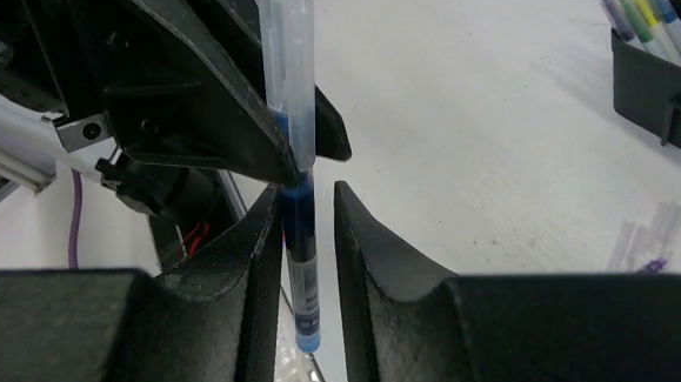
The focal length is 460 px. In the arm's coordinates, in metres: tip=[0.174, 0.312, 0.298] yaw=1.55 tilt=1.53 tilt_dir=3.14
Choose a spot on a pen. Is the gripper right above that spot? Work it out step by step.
Pen: at (287, 14)
Spot straight below the gripper: (309, 180)
Gap right in the image ≈ 0.029 m, ignoring height (the point only appears left of the landing spot because of the viewpoint)
Gap up in the image ≈ -0.004 m
Image right, in the arm's axes = (cos(yaw), sin(yaw)) = (cos(1.55), sin(1.55)) = (0.021, 1.000)
Image up, in the arm's axes = (-sin(yaw), cos(yaw)) = (-1.000, 0.021)
Move = gap right × image right + gap up × image up = 0.029 × (0.021, 1.000) + (-0.004) × (-1.000, 0.021) = (0.005, 0.029) m
New position = tip + move = (0.174, 0.312) + (0.005, 0.029) = (0.179, 0.341) m
Distance to move = √(0.005² + 0.029²) = 0.029 m
Lined up (within 0.02 m)? 0.029 ≥ 0.02, so no
